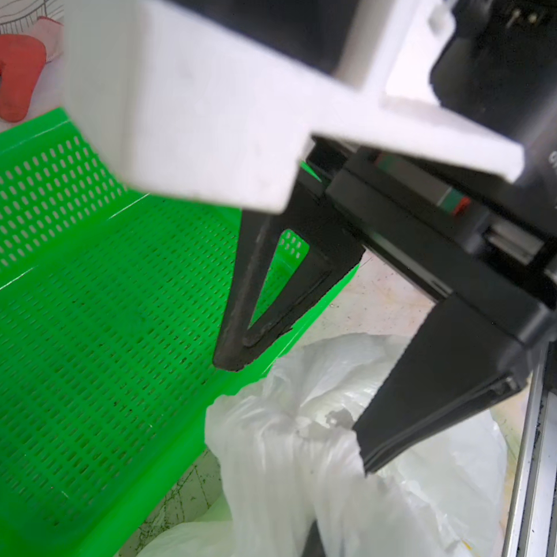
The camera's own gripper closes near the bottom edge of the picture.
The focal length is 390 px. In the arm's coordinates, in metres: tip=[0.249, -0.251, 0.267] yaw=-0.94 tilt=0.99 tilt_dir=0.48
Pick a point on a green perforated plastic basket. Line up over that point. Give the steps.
Green perforated plastic basket: at (8, 296)
Where the gripper would land: (260, 549)
Gap right in the image ≈ -0.233 m
Gap up in the image ≈ 0.179 m
Image right, in the arm's axes = (cos(yaw), sin(yaw)) = (cos(-0.94), sin(-0.94)) = (0.590, -0.808)
Image up, in the arm's axes = (-sin(yaw), cos(yaw)) = (0.808, 0.590)
Move = gap right × image right + gap up × image up = -0.233 × (0.590, -0.808) + 0.179 × (0.808, 0.590) = (0.007, 0.294) m
Target = tip + move = (0.249, -0.251) + (0.007, 0.294) = (0.256, 0.043) m
Distance to move = √(0.007² + 0.294²) = 0.294 m
Already lined up (within 0.02 m)? 0.294 ≥ 0.02, so no
